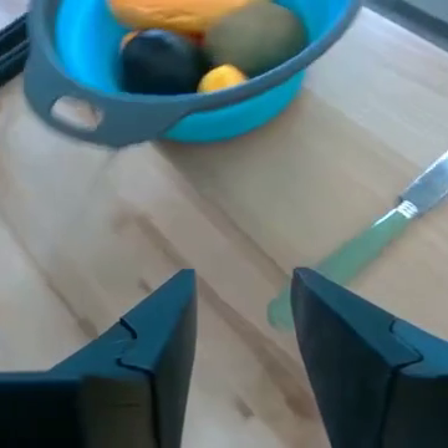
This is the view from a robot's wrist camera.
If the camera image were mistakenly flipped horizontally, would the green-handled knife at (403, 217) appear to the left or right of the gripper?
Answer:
left
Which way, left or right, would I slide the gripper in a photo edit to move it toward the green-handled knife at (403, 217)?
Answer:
right
